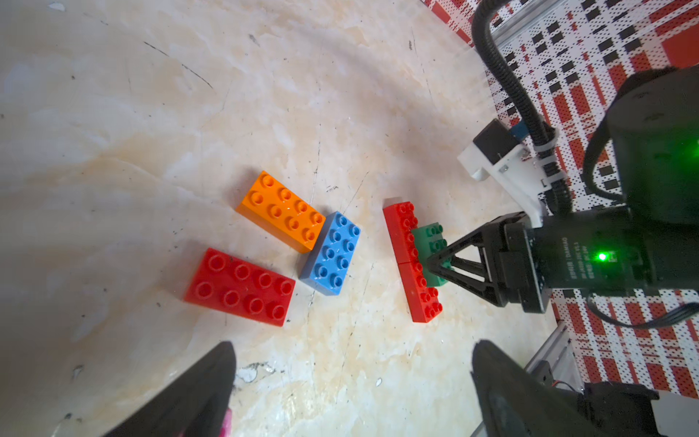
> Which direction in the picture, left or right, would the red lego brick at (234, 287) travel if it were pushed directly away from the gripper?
left
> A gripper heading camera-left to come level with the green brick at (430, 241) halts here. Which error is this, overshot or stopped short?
overshot
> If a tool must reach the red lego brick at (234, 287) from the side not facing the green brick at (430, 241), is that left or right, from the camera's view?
left
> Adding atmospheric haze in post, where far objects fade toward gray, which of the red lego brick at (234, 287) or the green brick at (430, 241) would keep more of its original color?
the red lego brick
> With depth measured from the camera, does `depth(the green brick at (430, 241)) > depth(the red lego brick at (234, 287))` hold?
yes
